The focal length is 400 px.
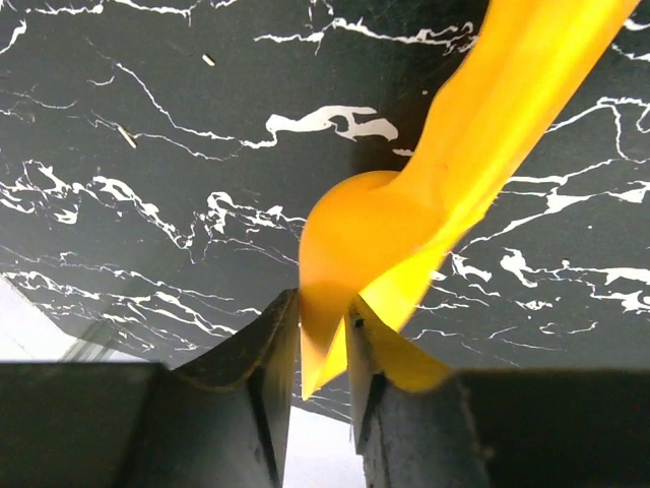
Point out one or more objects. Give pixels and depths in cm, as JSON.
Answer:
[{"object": "scoop", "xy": [406, 225], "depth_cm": 11.9}]

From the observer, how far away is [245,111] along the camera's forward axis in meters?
0.156

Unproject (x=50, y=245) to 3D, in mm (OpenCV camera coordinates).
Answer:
(-223, -2, 316)

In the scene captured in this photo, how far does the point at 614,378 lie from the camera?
1.33 inches

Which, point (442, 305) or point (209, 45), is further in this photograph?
point (442, 305)

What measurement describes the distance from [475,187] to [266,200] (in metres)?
0.104

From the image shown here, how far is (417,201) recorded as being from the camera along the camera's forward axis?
0.120 metres

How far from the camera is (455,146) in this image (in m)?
0.108

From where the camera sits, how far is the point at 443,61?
4.61 inches

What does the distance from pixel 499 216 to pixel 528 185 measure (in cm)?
1.7

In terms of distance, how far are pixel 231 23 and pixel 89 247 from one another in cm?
22.7

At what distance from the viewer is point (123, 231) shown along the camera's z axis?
10.11 inches

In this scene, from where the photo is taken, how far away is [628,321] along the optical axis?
16.1 centimetres

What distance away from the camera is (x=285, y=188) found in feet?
0.582

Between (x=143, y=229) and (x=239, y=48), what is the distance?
5.86 inches

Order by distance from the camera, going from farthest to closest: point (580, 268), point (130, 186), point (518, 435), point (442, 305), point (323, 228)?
point (130, 186) > point (442, 305) > point (580, 268) > point (323, 228) > point (518, 435)

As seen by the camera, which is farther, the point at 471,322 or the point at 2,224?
the point at 2,224

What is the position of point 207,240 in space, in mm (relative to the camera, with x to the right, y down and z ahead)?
(-69, -4, 229)
